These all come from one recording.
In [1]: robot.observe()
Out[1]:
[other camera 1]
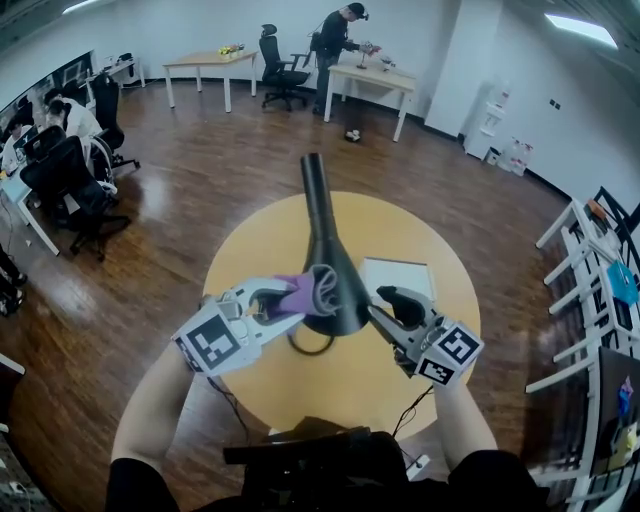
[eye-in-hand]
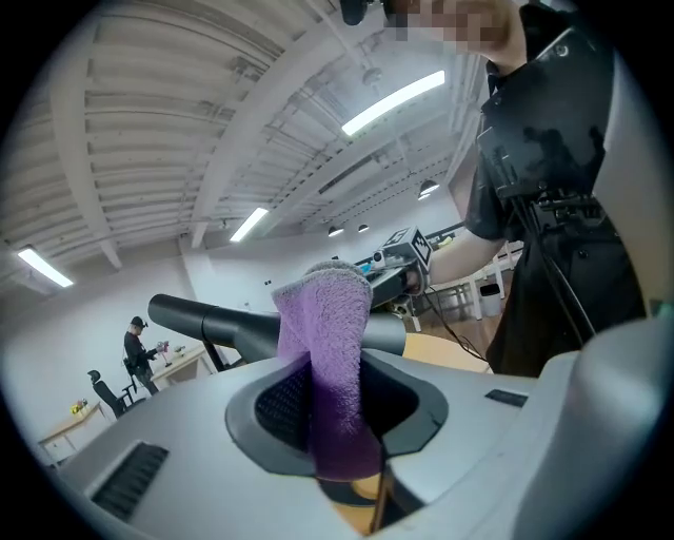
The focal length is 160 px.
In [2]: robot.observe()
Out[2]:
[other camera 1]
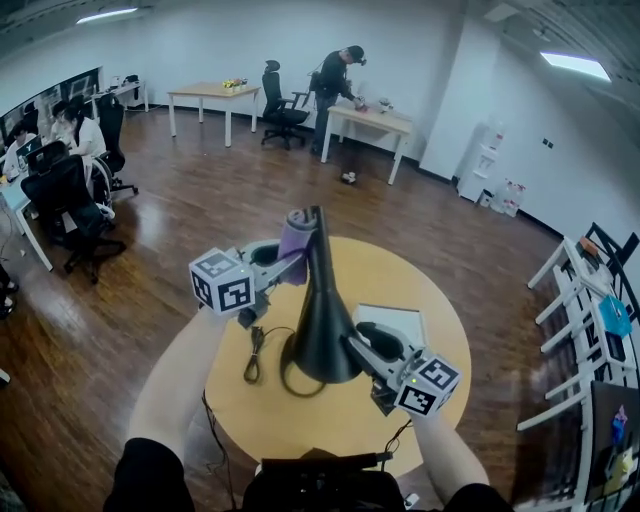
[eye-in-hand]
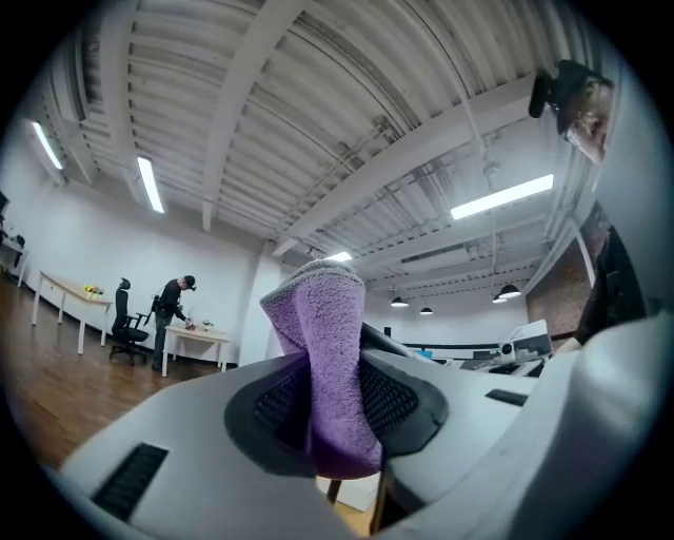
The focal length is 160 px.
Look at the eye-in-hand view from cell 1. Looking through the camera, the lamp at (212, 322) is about 0.5ft away.
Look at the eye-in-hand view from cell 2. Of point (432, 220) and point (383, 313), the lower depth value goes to point (432, 220).
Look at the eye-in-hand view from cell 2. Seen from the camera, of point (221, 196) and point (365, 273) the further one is point (365, 273).
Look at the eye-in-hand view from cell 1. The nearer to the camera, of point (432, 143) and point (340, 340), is point (340, 340).
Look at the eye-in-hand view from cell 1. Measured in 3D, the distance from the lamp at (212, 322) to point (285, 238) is 16.4ft.
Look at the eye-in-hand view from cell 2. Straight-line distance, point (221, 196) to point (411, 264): 13.1ft.
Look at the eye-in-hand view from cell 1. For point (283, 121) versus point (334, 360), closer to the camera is point (334, 360).
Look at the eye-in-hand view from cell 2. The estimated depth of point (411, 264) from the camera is 11.3ft.
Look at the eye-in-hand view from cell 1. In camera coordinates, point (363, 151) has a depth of 7.6ft.
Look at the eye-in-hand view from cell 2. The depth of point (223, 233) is 9.4ft.
